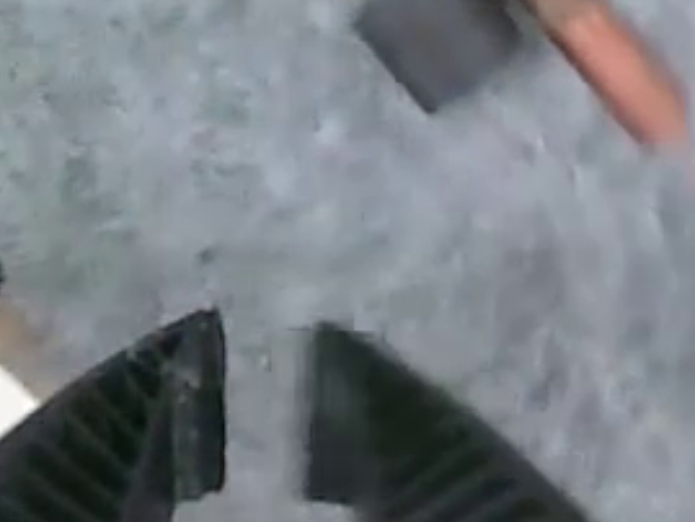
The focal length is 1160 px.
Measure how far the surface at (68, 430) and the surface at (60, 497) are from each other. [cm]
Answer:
0.9 cm
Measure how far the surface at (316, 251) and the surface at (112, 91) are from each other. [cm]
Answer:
4.2 cm
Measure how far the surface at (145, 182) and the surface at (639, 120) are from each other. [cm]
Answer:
7.8 cm
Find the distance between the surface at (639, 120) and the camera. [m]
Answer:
0.175 m
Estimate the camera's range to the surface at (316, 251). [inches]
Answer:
7.5 in
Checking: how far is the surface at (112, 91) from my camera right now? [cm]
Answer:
17.9 cm
